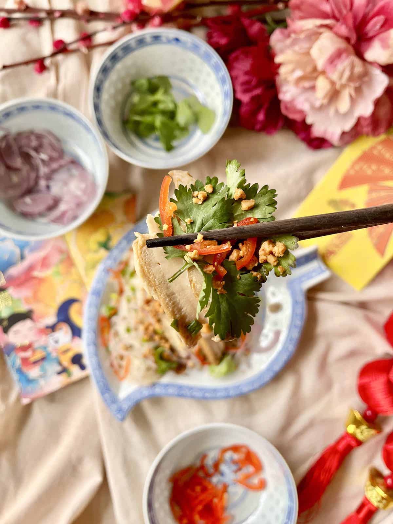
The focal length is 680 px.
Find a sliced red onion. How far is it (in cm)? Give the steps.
Position in the image: (35, 204)
Edges: (13, 207), (58, 200)
Size in the image = sqrt((58 - 13)**2 + (207 - 200)**2) = 46 px
Physical size ~ 3.1 cm
Depth = focal length * physical size / size in the image = 680 * 3.1 / 46 = 45.8 cm
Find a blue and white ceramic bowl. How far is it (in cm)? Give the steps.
Position in the image: (199, 381)
Edges: (88, 363), (304, 316)
Size in the image = sqrt((304 - 88)**2 + (363 - 316)**2) = 221 px
Physical size ~ 15.0 cm
Depth = focal length * physical size / size in the image = 680 * 15.0 / 221 = 46.2 cm
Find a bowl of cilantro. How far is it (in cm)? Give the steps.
Position in the image: (161, 98)
Edges: (91, 110), (231, 84)
Size in the image = sqrt((231 - 91)**2 + (110 - 84)**2) = 142 px
Physical size ~ 9.9 cm
Depth = focal length * physical size / size in the image = 680 * 9.9 / 142 = 47.4 cm
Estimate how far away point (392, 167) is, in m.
0.475
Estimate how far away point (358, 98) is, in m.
0.443
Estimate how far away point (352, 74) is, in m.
0.432
